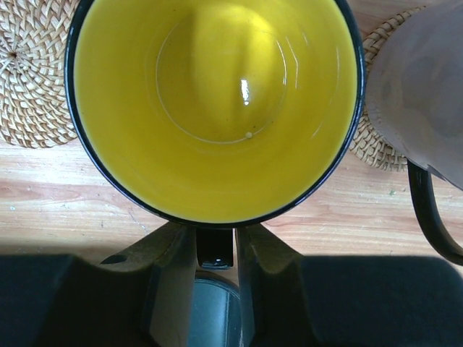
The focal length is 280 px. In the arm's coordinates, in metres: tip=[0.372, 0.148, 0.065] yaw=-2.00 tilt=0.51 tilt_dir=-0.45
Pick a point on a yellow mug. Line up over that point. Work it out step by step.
Yellow mug: at (215, 110)
Where the gripper would land: (217, 208)
Error right in the picture: about -0.001 m
Error up in the picture: about 0.047 m
Picture right, in the arm's axes = (cos(yaw), sin(yaw)) = (cos(-2.00), sin(-2.00)) = (-0.416, -0.909)
Picture up, in the arm's axes = (-sin(yaw), cos(yaw)) = (0.909, -0.416)
Move = error right * picture right + error up * picture up = -0.001 * (-0.416, -0.909) + 0.047 * (0.909, -0.416) = (0.043, -0.019) m
Goal = tip + move = (0.372, 0.148) + (0.043, -0.019) = (0.415, 0.129) m
Distance to move = sqrt(0.043^2 + (-0.019)^2) = 0.047 m
Lined up before moving (within 0.02 m)? 0.047 >= 0.02, so no
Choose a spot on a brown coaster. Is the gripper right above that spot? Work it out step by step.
Brown coaster: at (370, 147)
Where the gripper would land: (217, 208)
Error right in the picture: about 0.099 m
Error up in the picture: about 0.022 m
Picture right, in the arm's axes = (cos(yaw), sin(yaw)) = (cos(-2.00), sin(-2.00)) = (-0.416, -0.909)
Picture up, in the arm's axes = (-sin(yaw), cos(yaw)) = (0.909, -0.416)
Move = error right * picture right + error up * picture up = 0.099 * (-0.416, -0.909) + 0.022 * (0.909, -0.416) = (-0.021, -0.099) m
Goal = tip + move = (0.372, 0.148) + (-0.021, -0.099) = (0.351, 0.049) m
Distance to move = sqrt((-0.021)^2 + (-0.099)^2) = 0.101 m
Lined up (within 0.02 m)? 0.101 >= 0.02, so no
